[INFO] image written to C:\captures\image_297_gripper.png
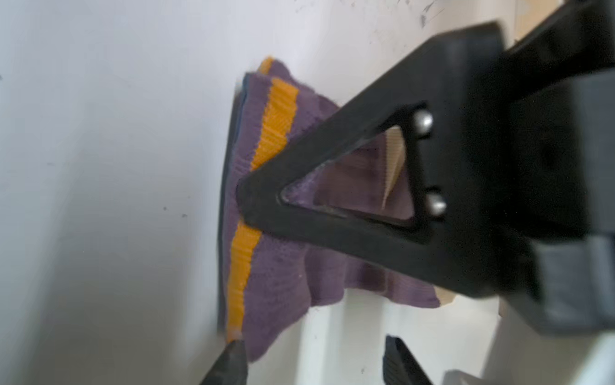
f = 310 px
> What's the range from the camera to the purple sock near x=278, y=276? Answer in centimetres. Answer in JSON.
{"estimate_cm": 12.0}
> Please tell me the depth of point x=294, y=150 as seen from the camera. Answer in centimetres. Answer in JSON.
{"estimate_cm": 10.1}
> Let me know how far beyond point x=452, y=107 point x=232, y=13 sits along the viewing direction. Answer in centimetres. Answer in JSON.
{"estimate_cm": 4.4}
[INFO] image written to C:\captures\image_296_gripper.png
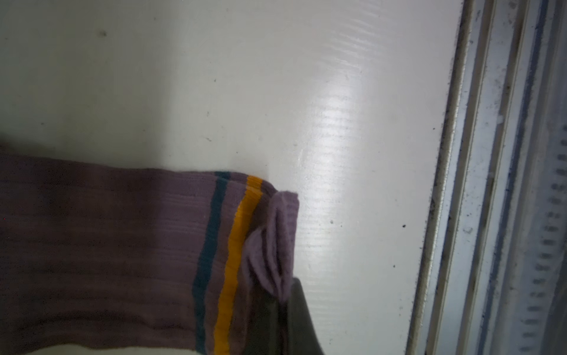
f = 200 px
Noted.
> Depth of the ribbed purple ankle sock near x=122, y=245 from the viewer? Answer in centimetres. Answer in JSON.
{"estimate_cm": 10.8}
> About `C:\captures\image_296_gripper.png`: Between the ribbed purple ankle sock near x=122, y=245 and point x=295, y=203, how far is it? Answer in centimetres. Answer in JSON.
{"estimate_cm": 10.0}
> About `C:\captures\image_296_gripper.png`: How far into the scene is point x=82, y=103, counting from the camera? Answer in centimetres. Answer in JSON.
{"estimate_cm": 10.5}
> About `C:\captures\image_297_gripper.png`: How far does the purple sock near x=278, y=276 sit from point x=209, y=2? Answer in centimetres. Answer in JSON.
{"estimate_cm": 10.0}
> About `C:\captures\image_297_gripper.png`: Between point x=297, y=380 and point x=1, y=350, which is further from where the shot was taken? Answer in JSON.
{"estimate": "point x=297, y=380"}
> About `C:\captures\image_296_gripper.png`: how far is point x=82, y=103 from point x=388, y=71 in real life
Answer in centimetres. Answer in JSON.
{"estimate_cm": 18.4}
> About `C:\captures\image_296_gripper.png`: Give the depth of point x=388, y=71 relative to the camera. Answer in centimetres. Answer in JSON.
{"estimate_cm": 13.4}
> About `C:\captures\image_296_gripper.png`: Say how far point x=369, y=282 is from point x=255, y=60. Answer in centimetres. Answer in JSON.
{"estimate_cm": 16.2}
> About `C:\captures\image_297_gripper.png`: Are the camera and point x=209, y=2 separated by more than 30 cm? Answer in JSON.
{"estimate": false}
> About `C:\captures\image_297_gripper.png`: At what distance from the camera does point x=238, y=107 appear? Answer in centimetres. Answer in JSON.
{"estimate_cm": 12.8}
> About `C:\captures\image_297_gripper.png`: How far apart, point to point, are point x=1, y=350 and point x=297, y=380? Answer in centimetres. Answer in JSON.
{"estimate_cm": 12.4}
